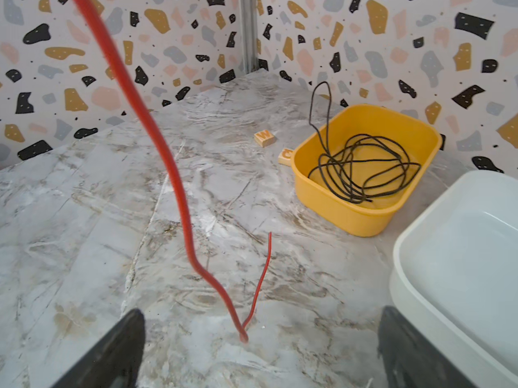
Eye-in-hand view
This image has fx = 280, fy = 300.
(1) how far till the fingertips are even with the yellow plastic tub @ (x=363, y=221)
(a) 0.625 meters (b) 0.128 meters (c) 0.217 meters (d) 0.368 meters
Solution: (c)
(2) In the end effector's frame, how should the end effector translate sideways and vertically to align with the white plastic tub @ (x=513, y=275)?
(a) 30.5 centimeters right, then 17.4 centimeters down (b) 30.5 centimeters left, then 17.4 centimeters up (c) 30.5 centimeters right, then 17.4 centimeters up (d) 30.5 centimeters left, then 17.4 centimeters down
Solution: (a)
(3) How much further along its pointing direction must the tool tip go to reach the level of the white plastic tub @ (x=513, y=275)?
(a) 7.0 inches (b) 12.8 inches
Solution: (a)
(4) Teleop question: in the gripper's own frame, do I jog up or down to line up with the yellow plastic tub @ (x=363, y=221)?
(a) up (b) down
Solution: (b)
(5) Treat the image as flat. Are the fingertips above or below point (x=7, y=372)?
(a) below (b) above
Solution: (b)
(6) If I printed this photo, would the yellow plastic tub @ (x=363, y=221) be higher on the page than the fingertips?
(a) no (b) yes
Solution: (b)
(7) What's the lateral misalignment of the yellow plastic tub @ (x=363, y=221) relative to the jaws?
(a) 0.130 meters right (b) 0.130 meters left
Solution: (a)
